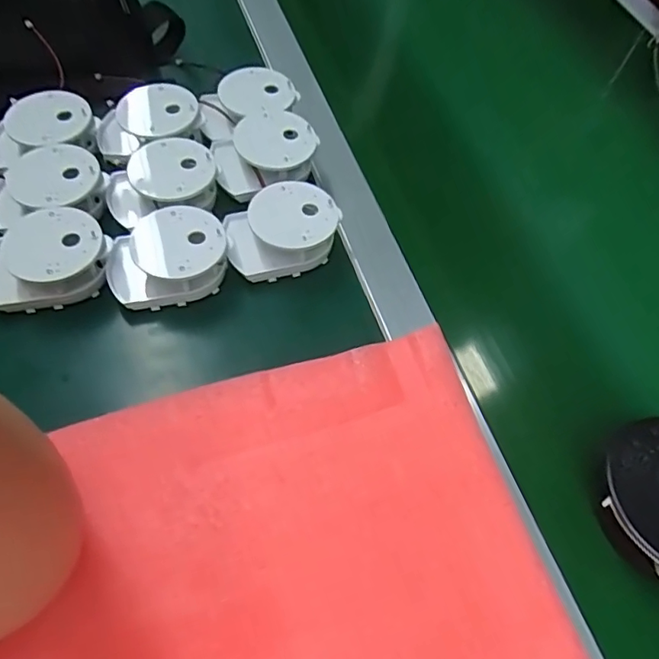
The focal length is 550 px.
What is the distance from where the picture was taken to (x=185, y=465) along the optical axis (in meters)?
0.31

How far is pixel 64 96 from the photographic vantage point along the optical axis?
44.1 cm

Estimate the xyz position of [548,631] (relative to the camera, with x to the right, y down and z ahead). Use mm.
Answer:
(111, 152, 267)

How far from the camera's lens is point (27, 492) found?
16.2cm

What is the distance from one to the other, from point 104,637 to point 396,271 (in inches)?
22.99

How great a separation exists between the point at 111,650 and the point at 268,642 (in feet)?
0.25

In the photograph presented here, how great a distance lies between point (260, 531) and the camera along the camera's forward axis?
289mm

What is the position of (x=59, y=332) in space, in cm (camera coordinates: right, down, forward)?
(-18.3, 0.3, 37.0)

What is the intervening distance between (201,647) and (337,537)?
0.281ft

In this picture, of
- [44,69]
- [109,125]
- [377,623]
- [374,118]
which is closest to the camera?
[377,623]

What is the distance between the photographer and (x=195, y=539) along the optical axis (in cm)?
28.7

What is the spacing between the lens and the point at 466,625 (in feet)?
0.88

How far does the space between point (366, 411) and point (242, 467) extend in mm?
81

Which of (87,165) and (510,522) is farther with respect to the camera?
(87,165)

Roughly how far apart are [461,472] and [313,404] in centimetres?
9.5

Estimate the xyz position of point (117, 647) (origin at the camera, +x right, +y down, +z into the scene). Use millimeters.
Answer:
(-103, 155, 255)

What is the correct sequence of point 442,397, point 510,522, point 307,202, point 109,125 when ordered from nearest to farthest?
point 510,522 < point 442,397 < point 307,202 < point 109,125

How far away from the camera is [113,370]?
352mm

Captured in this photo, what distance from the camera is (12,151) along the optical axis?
416 millimetres

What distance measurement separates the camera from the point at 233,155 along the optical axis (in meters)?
0.45

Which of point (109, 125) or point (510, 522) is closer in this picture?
point (510, 522)

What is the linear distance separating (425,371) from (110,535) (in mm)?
204

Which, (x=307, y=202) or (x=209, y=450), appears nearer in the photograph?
(x=209, y=450)
